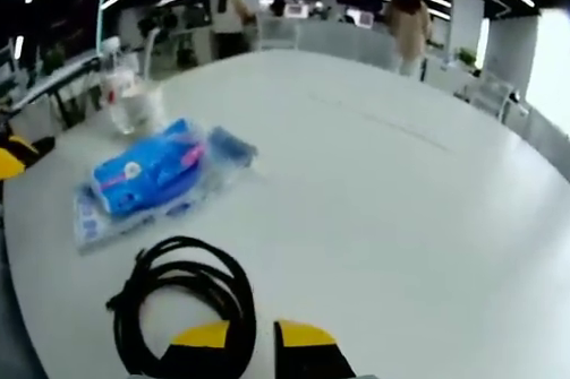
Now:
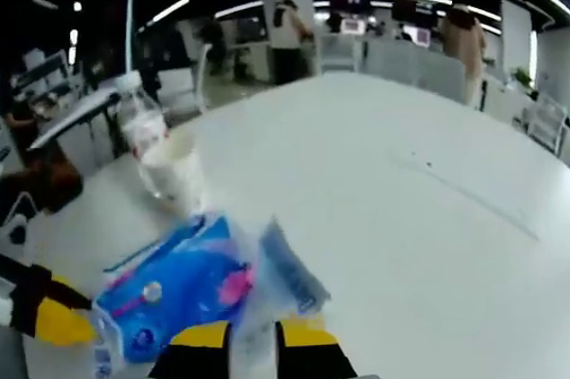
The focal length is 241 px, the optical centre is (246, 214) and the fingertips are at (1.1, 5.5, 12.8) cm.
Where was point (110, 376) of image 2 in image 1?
[96, 236]
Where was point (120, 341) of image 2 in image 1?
[106, 206]
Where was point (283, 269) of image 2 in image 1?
[224, 144]
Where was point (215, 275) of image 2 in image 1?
[177, 154]
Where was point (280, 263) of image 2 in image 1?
[222, 142]
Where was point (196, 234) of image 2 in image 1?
[164, 131]
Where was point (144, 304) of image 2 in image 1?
[126, 178]
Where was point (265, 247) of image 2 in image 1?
[212, 139]
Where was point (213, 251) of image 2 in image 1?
[175, 140]
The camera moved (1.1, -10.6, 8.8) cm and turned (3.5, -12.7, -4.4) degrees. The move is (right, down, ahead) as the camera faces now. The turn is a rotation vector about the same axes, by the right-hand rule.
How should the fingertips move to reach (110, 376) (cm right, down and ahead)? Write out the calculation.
Same point in image 1: (96, 236)
Lens distortion: too large to triangulate
Depth by eye ~ 14.1 cm
Right of the camera ~ -11.2 cm
Down from the camera ~ 13.4 cm
From the fingertips = (right, down, depth) - fingertips = (-11.2, 13.4, 14.1) - (1.1, 5.5, 12.8) = (-12.3, 7.9, 1.3) cm
Would the fingertips close on that exact spot? no
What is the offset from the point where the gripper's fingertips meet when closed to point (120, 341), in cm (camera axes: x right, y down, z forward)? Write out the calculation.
Same point in image 1: (106, 206)
Lens distortion: too large to triangulate
Depth by eye ~ 15.5 cm
Right of the camera ~ -10.1 cm
Down from the camera ~ 10.3 cm
From the fingertips = (right, down, depth) - fingertips = (-10.1, 10.3, 15.5) - (1.1, 5.5, 12.8) = (-11.2, 4.8, 2.7) cm
Would the fingertips close on that exact spot? no
